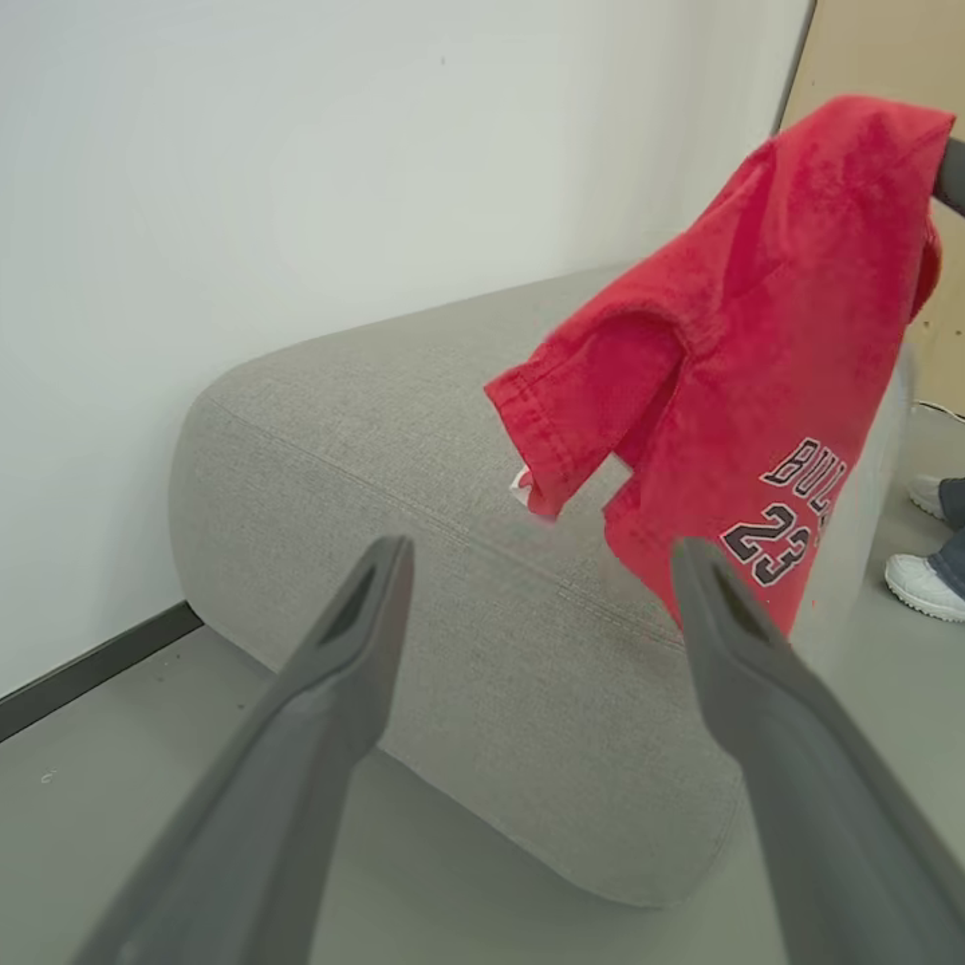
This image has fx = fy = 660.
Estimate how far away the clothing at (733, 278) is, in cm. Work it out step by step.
Physical span ≈ 18.8 cm
Opposite edges: (617, 556), (800, 122)
Apparent span = √((800 − 617)² + (556 − 122)²) = 471 px
Distance from the camera = focal length × physical span ÷ apparent span = 660 × 18.8 ÷ 471 = 26.3 cm
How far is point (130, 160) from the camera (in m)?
0.49
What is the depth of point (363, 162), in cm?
67.2
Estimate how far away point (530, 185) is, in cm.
91.9
